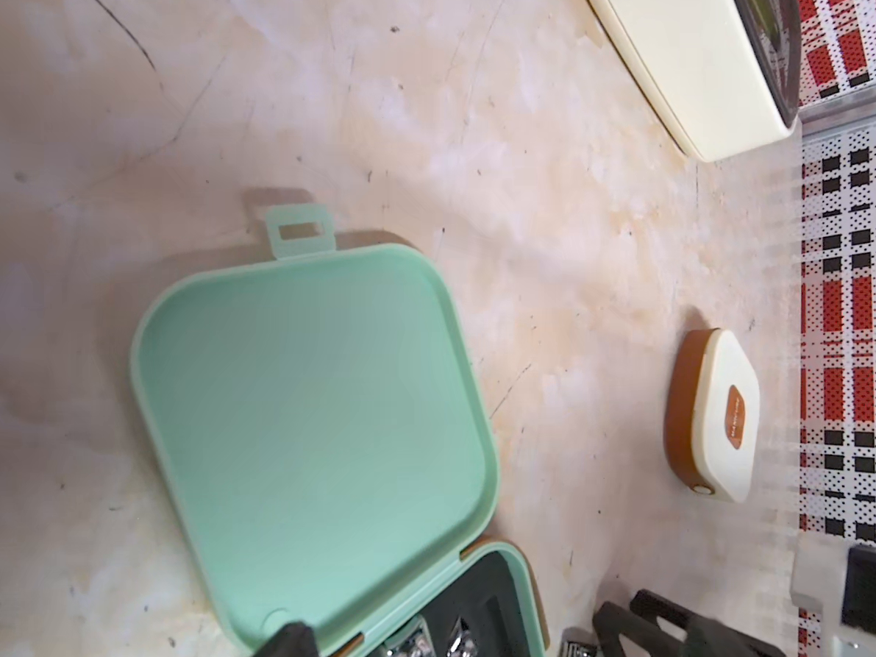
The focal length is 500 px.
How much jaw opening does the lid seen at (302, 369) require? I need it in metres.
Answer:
0.108 metres
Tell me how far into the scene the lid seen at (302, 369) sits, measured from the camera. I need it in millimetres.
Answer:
152 millimetres
